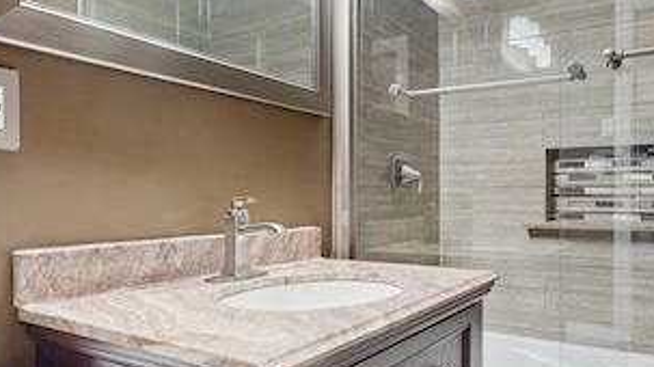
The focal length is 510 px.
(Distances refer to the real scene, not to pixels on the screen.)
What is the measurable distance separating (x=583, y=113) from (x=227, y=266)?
4.96 ft

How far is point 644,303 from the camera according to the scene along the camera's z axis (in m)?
1.77

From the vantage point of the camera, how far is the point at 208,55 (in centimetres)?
126

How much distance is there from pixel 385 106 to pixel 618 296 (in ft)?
3.78

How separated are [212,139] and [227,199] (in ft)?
0.50

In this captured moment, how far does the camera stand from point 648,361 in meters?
1.70

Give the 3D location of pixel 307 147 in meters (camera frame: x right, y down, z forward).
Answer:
(-0.05, -0.11, 1.59)

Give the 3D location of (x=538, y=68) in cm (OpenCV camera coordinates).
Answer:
(89, -48, 202)

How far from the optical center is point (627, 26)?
182 centimetres

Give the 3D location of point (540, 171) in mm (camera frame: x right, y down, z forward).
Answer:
(905, -49, 2034)

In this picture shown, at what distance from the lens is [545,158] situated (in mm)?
2022

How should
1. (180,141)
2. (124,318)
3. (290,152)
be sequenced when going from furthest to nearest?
(290,152), (180,141), (124,318)

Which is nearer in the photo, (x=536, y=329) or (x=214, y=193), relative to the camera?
(x=214, y=193)

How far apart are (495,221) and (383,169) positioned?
60cm

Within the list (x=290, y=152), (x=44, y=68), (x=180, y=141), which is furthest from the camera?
(x=290, y=152)

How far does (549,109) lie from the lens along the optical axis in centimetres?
201

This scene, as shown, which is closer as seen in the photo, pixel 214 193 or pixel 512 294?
pixel 214 193

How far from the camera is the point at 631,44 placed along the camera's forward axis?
5.89 ft

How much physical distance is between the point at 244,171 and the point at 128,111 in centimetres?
35

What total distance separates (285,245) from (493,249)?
107 cm

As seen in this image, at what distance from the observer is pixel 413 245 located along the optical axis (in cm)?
204

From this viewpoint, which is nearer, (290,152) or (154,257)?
(154,257)

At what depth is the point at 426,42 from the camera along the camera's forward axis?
2.17 m
